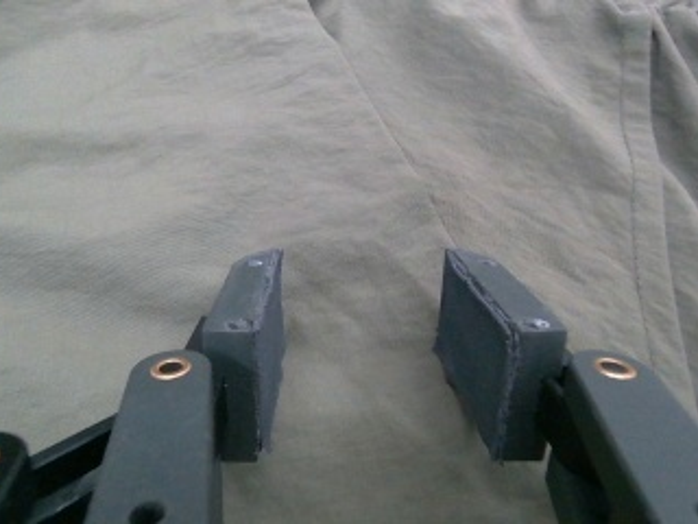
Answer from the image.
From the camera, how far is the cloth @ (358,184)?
The camera is 16.2 cm from the cloth @ (358,184).
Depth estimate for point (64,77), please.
That's 18.0 cm.
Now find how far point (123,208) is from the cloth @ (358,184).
They're about 7.9 cm apart.
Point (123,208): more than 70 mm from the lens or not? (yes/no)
yes
